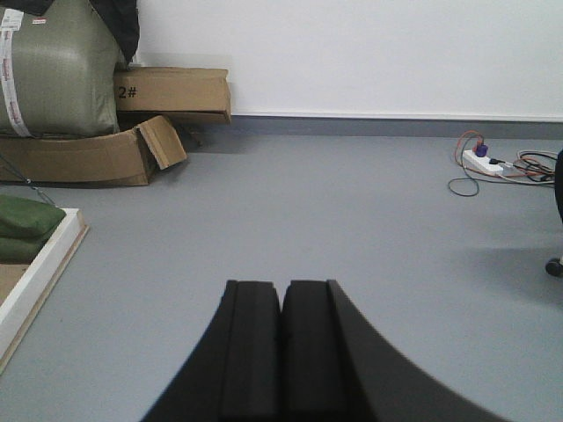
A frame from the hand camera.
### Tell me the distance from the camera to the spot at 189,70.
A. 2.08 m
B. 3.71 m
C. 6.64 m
A

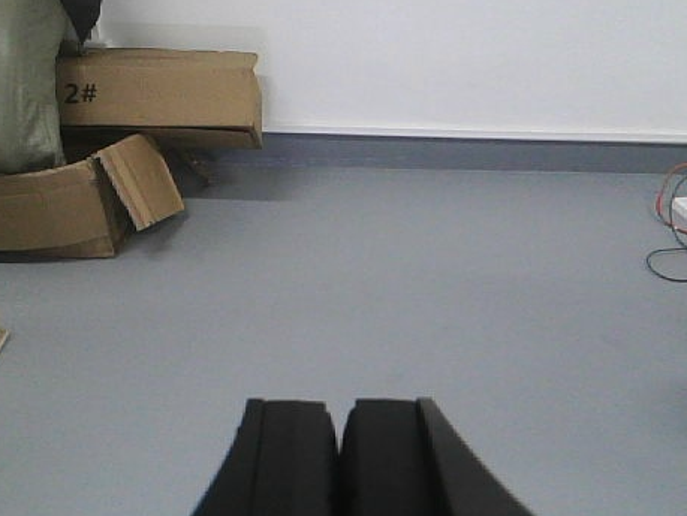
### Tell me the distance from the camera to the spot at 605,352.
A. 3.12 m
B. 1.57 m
B

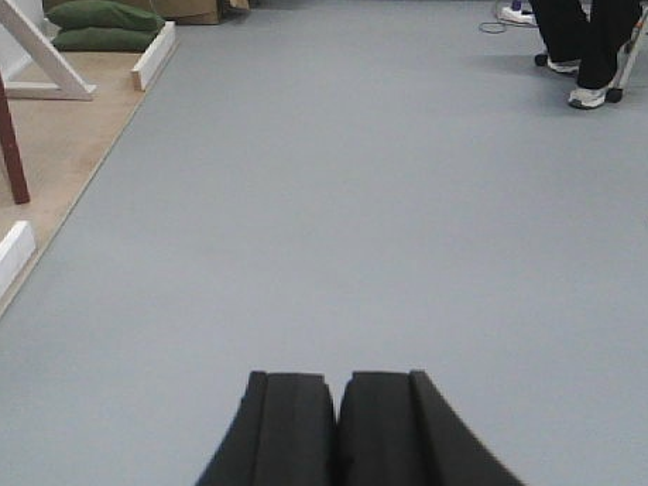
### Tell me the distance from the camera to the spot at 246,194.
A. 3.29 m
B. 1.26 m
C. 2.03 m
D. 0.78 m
C

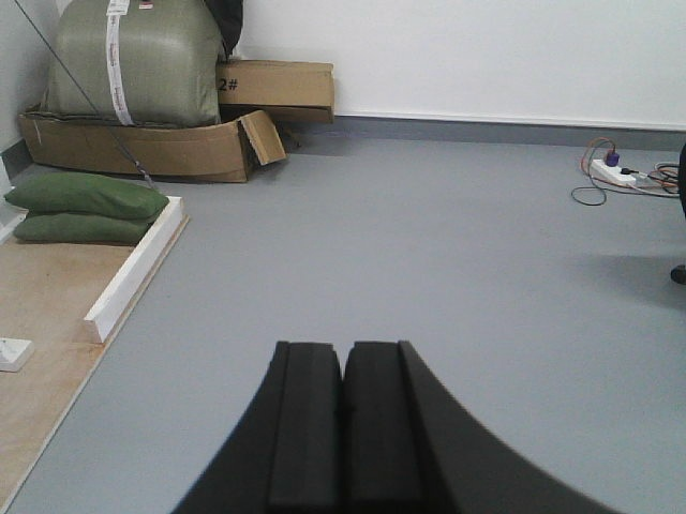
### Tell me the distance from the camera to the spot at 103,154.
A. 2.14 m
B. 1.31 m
A

